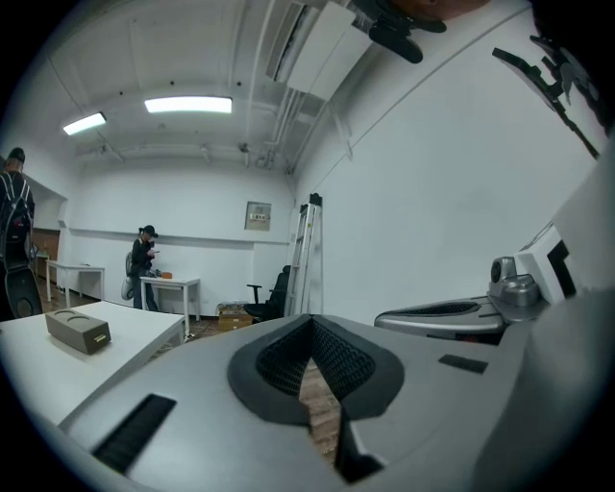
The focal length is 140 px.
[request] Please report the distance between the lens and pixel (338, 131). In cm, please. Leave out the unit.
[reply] 130.0
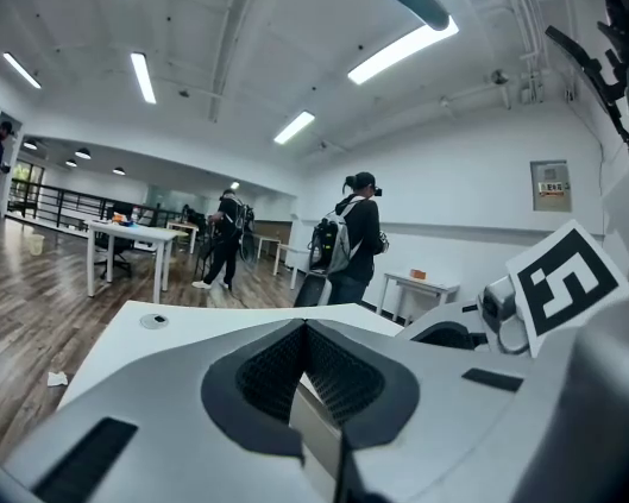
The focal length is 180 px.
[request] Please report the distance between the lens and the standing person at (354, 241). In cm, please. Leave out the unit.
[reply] 121.6
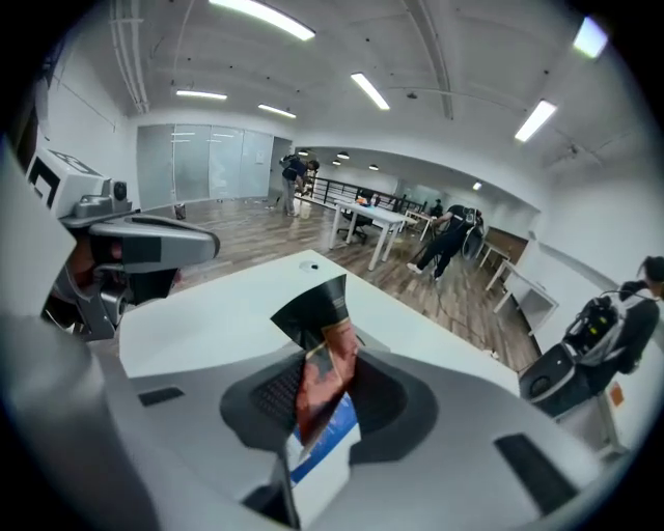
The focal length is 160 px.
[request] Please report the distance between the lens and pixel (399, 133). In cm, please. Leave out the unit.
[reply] 306.0
